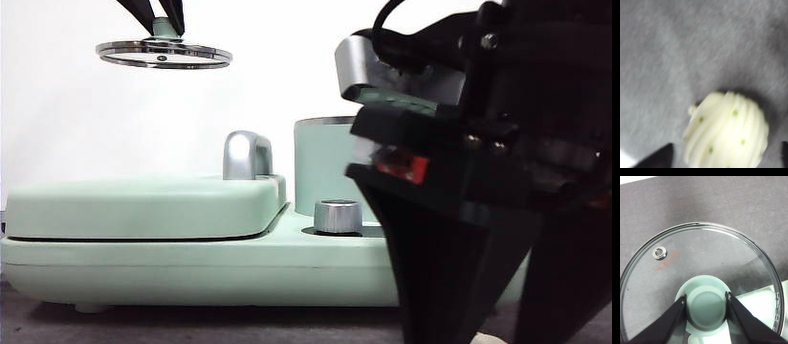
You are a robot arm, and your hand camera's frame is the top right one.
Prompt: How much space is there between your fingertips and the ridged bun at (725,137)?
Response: Looks like 1.7 centimetres.

